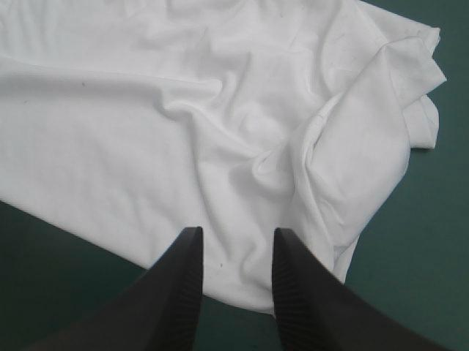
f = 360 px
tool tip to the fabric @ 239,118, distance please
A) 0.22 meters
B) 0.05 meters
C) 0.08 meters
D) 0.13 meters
A
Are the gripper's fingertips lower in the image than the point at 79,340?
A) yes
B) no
B
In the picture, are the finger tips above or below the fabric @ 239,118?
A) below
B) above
A
